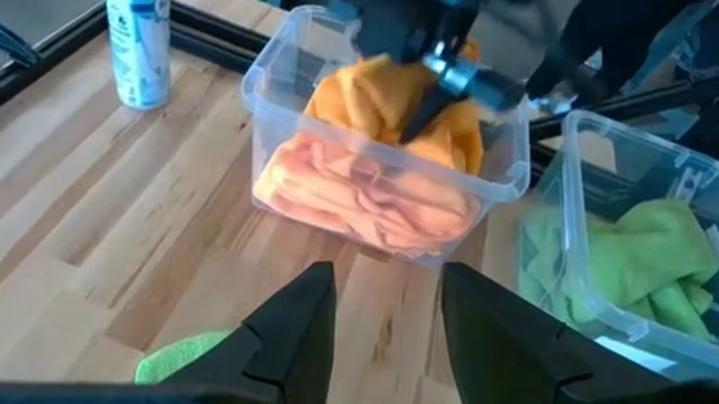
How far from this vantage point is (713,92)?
51.5 centimetres

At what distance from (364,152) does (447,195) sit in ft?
0.272

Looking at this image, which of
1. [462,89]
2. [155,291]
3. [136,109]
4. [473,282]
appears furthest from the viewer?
[136,109]

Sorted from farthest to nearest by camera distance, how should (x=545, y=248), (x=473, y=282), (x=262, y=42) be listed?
(x=262, y=42) → (x=545, y=248) → (x=473, y=282)

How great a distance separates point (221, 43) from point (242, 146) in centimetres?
18.5

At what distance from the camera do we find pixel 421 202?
446mm

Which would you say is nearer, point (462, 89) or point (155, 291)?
point (462, 89)

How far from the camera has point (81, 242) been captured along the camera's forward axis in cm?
43.8

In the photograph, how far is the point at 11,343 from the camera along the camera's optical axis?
0.370 m

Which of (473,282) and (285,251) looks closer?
(473,282)

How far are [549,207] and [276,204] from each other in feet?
0.894

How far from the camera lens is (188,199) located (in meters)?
0.499

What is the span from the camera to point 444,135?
0.434 m

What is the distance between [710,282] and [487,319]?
498mm

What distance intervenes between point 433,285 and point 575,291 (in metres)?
0.168

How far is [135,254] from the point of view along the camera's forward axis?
445 mm

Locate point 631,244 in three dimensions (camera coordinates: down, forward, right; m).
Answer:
(0.037, 0.443, 0.241)

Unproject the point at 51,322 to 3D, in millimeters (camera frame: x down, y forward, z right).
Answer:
(96, 387, -246)

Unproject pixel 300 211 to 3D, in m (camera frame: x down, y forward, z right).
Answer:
(0.010, 0.505, -0.060)

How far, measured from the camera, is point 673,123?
1.820ft

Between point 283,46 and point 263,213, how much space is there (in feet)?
0.551

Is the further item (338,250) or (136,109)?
(136,109)

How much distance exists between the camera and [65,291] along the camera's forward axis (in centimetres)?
40.6
